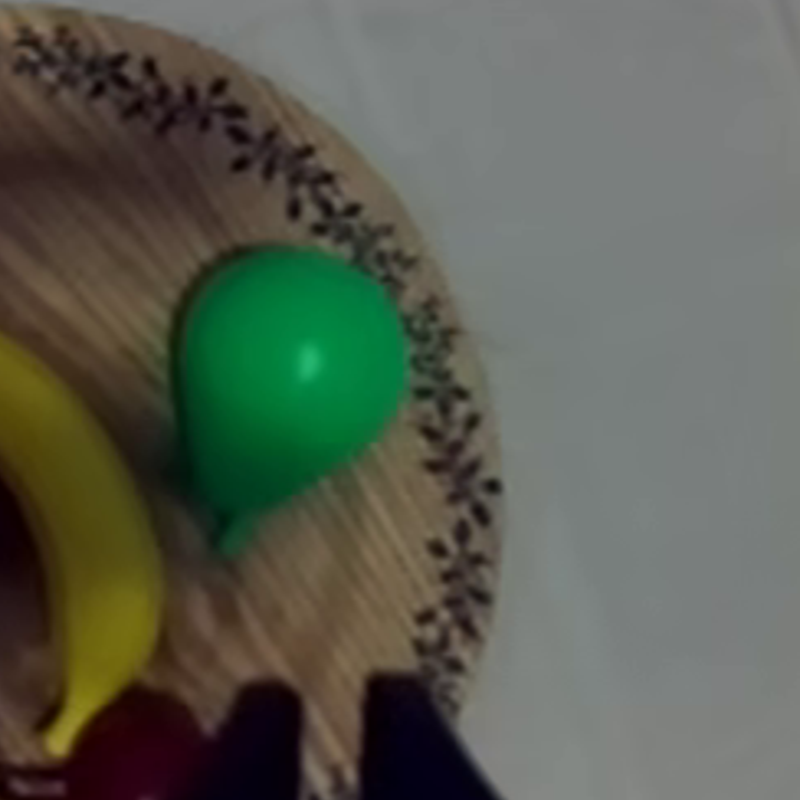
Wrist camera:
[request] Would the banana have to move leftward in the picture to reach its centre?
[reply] no
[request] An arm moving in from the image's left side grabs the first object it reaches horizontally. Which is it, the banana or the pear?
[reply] the banana
